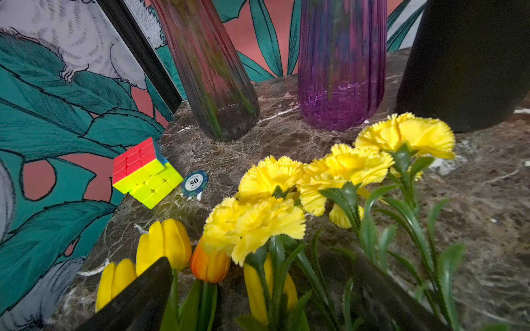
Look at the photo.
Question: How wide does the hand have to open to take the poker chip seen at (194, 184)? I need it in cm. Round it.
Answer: Maybe 4 centimeters.

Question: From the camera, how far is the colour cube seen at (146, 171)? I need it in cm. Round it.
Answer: Around 22 centimeters.

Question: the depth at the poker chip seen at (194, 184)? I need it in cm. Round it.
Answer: Somewhere near 25 centimeters.

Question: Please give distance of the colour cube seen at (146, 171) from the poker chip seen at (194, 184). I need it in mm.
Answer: 58 millimeters or so.

